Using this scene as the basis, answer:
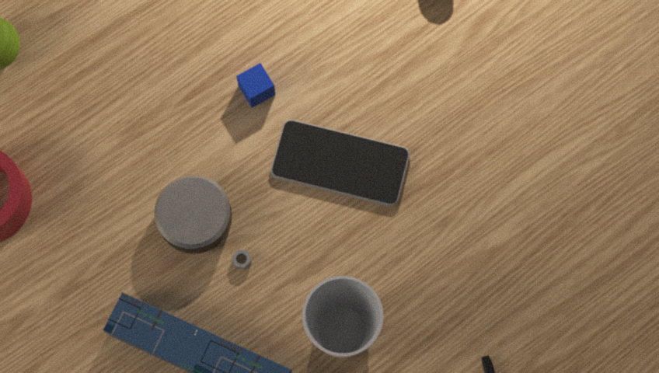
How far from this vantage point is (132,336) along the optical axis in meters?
1.310

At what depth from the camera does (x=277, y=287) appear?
1.362m

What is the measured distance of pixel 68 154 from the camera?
4.611 feet

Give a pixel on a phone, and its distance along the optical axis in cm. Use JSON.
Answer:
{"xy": [340, 163], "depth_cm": 139.4}

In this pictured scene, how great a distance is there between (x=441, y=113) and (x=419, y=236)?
0.497 ft

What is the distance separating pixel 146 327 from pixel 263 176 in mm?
221

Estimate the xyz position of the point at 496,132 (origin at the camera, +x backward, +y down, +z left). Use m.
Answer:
(-1.413, -0.063, -0.195)

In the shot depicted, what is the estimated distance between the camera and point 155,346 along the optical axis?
1.307m

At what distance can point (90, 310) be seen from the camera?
1.355m

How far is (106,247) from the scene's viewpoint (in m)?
1.375

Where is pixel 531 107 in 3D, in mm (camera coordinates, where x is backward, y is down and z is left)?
(-1421, -92, -236)

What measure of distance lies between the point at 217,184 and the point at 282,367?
8.60 inches

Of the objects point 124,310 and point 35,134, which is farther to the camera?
point 35,134

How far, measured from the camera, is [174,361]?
4.274 feet

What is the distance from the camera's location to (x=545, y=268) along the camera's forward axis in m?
1.369

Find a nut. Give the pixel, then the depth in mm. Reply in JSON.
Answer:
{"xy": [237, 256], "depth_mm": 1365}

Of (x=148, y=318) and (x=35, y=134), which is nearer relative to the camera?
(x=148, y=318)

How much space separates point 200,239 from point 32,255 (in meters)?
0.196
